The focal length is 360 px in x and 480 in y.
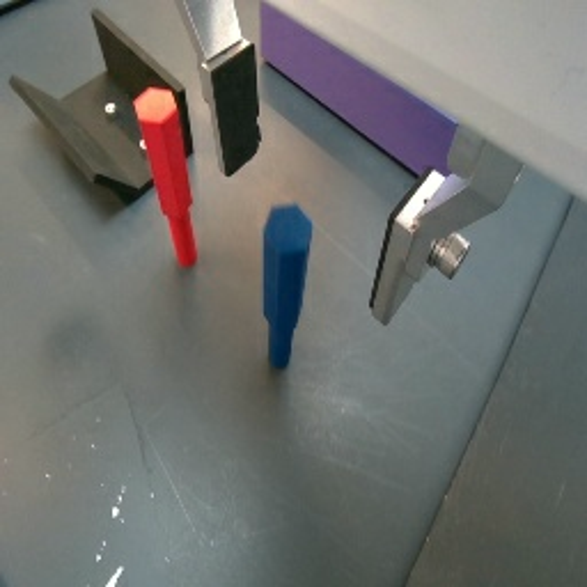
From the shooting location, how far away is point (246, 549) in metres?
0.196

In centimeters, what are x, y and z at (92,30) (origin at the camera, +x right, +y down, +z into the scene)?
(-21.0, -21.3, 38.4)

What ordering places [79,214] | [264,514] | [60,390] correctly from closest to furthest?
[264,514] < [60,390] < [79,214]

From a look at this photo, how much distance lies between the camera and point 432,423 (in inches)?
9.07

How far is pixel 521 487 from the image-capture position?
18.4 cm

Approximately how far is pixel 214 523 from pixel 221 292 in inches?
4.54

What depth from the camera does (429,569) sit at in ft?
0.604

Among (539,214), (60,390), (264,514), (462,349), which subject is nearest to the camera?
(264,514)

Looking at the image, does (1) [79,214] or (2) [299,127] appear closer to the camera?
(1) [79,214]

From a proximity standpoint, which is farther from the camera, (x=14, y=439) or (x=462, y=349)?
(x=462, y=349)

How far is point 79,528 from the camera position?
195 mm

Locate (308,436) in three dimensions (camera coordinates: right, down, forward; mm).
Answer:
(13, 67, 222)

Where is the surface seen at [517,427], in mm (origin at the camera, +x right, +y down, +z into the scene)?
(134, 59, 206)

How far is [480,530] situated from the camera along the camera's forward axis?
0.181m

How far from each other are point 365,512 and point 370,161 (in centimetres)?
22.2

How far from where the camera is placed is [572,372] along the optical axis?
0.682ft

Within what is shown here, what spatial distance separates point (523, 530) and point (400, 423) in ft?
0.248

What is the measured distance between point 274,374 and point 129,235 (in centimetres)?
14.1

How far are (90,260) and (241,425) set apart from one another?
0.149 m

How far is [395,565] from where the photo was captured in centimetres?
19.6

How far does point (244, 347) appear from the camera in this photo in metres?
0.244

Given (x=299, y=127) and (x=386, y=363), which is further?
(x=299, y=127)

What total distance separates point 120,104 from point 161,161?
0.565 ft
